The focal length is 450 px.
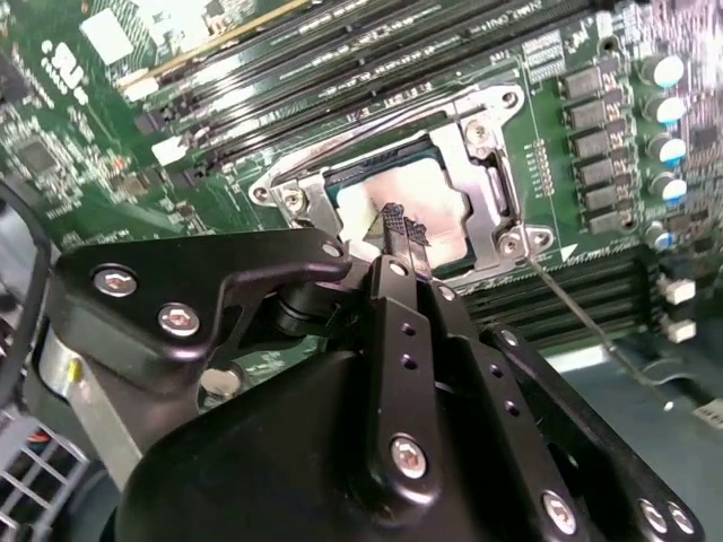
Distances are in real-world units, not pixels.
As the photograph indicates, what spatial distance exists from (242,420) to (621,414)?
16.7 centimetres

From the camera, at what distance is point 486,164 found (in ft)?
0.515

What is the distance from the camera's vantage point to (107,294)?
0.225ft

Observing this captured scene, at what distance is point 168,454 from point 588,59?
0.508ft

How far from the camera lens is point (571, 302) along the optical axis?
186 mm

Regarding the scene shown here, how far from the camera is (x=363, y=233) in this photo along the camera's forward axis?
0.169 m

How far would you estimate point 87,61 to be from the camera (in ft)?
0.489

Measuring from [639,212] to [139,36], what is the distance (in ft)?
0.609

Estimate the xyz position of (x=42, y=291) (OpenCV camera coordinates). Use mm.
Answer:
(-120, 9, 168)

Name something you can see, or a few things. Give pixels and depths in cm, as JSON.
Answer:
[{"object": "cpu", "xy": [427, 194], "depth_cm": 15.9}]

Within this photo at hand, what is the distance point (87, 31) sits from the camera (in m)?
0.144

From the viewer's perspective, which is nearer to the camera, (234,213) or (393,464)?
(393,464)

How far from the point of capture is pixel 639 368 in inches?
7.34

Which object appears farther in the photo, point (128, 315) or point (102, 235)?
point (102, 235)

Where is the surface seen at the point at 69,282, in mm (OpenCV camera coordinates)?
(-44, 2, 67)

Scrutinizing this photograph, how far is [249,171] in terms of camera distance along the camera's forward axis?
0.166m

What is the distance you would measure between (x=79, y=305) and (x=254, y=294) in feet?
0.114

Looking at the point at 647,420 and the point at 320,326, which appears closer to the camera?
the point at 320,326
